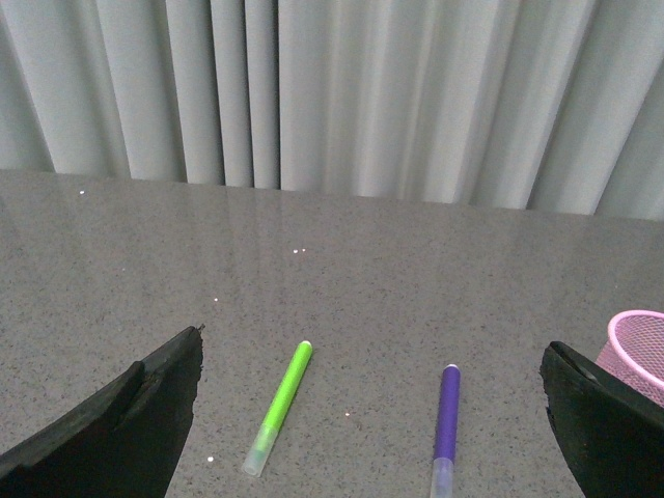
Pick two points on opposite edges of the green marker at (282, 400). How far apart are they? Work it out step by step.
Physical span ~ 12.8 cm
Opposite edges: (249, 474), (309, 343)
Apparent span = sqrt((309 - 249)**2 + (474 - 343)**2) = 144 px
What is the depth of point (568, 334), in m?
0.445
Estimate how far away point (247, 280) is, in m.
0.504
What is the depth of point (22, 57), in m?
0.637
